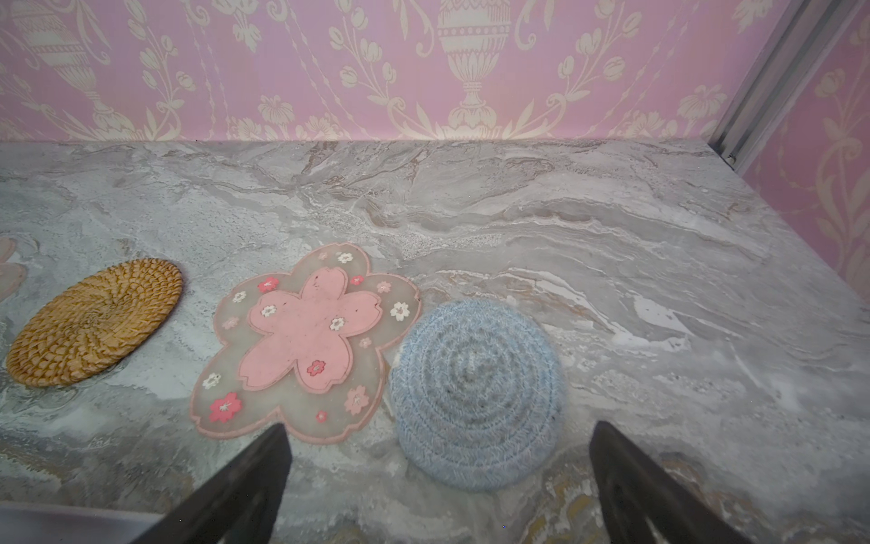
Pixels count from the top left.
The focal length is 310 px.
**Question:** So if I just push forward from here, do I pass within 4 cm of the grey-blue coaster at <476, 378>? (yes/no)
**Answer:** no

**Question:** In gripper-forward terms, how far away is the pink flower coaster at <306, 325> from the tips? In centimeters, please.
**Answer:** 11.6 cm

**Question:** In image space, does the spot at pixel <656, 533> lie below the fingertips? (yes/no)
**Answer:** yes

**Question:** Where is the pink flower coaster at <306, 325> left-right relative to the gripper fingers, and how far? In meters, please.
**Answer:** left by 0.095 m

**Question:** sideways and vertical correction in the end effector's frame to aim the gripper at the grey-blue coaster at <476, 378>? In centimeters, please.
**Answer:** right by 2.4 cm; down by 5.3 cm

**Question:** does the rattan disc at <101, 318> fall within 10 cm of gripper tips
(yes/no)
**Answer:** no

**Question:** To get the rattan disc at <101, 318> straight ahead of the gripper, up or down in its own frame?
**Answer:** down

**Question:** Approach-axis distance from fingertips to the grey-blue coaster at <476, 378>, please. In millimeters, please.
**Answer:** 77 mm

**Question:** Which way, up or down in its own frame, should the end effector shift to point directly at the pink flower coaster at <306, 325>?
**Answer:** down

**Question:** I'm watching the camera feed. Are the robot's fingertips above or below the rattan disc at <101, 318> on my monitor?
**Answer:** below

